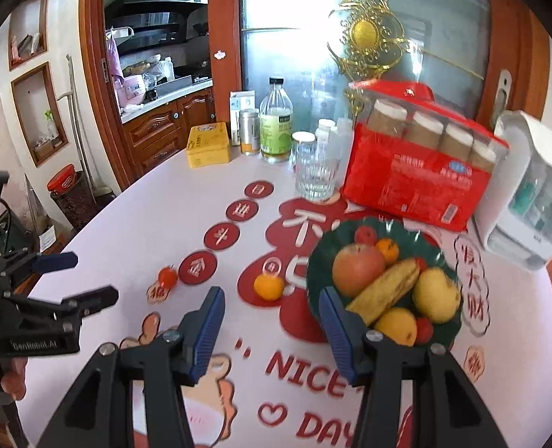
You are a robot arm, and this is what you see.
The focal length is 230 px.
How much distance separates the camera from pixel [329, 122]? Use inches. around 18.4 in
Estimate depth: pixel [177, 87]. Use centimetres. around 125.8 cm
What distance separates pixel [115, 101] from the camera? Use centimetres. around 79.3 cm
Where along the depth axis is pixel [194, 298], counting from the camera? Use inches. around 10.7 in
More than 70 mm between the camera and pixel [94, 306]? yep
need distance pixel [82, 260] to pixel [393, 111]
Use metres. around 0.580 m
